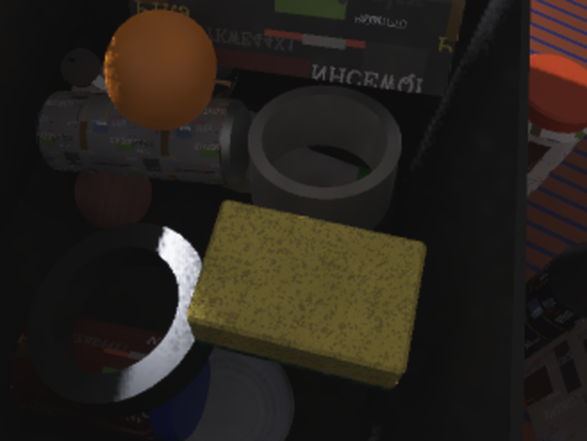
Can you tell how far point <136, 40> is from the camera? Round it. 35 centimetres
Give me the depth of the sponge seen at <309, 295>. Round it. 32 centimetres
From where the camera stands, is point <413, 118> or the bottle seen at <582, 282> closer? the bottle seen at <582, 282>
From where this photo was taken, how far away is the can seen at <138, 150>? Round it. 41 centimetres
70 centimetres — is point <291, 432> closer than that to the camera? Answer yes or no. yes
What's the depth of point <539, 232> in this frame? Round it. 61 centimetres
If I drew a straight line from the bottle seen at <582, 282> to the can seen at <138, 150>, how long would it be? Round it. 30 centimetres
